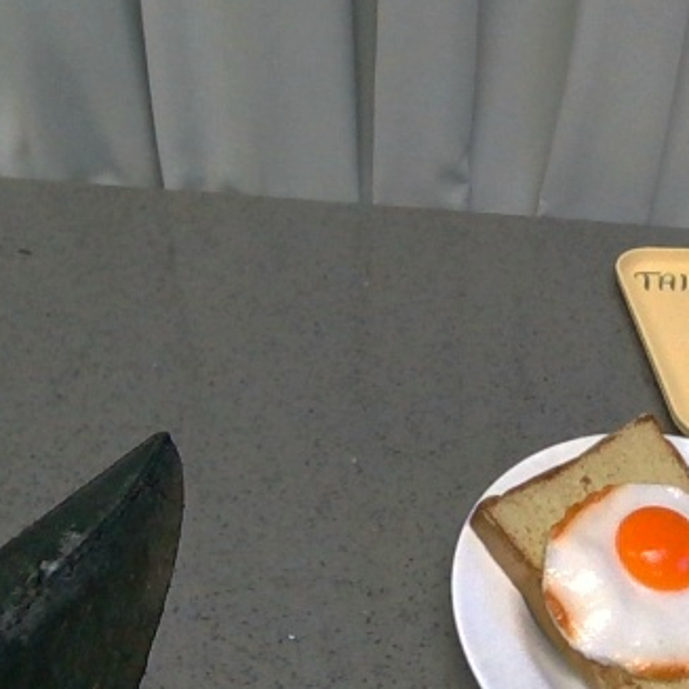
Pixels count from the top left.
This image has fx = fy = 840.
Counting only the direction the gripper points, the plate near column 515, row 639 is ahead of the jaw tips by 15.7 cm.
In the gripper frame, the plate near column 515, row 639's up/down displacement from the approach line is 22.8 cm down.
